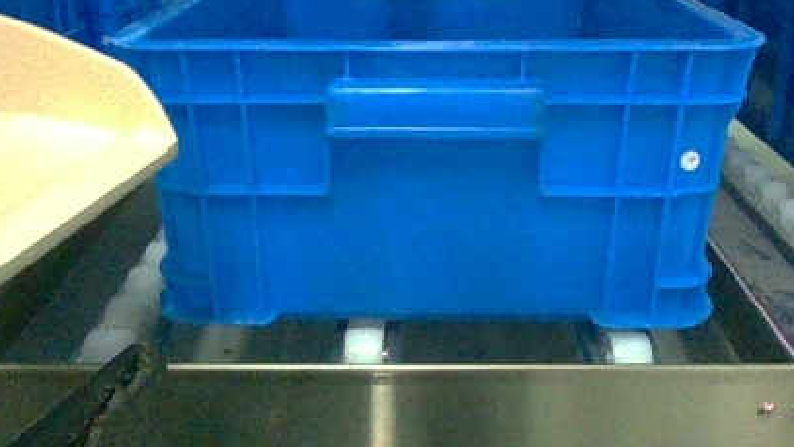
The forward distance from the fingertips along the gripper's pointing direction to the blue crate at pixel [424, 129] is 26.2 centimetres.
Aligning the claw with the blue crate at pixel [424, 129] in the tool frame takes 0.7 centimetres to the left and 8.6 centimetres down.
